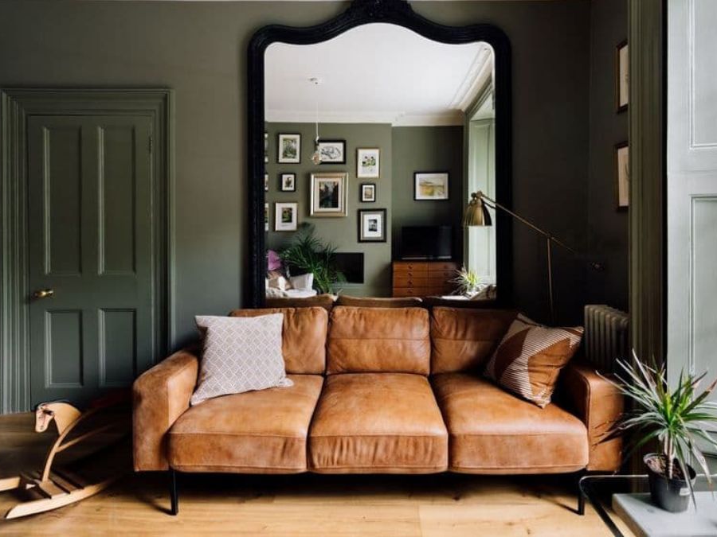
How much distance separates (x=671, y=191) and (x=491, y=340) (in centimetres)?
126

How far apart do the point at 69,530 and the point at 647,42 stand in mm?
3179

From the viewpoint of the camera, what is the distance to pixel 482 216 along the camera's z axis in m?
2.97

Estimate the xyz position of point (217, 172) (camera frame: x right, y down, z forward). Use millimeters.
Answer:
(-910, -629, 3406)

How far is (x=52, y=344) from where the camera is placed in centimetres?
355

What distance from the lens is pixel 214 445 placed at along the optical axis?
7.27 ft

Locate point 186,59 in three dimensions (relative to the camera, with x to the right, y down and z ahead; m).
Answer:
(-1.12, -1.37, 3.42)

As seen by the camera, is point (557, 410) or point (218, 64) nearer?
point (557, 410)

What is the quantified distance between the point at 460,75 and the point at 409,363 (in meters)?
1.87

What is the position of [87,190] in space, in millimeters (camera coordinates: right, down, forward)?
(-1778, -515, 3502)

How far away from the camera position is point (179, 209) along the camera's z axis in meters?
3.44

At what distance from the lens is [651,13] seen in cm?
206

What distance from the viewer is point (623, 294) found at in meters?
2.75

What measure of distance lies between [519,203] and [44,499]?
2.97 meters

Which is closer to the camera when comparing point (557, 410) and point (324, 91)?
point (557, 410)

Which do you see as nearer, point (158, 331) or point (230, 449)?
point (230, 449)

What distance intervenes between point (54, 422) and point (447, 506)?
186 cm

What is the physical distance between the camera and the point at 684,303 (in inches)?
77.2

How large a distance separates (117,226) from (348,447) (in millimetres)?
2271

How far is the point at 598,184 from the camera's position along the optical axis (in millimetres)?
3061

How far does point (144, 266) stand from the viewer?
347cm
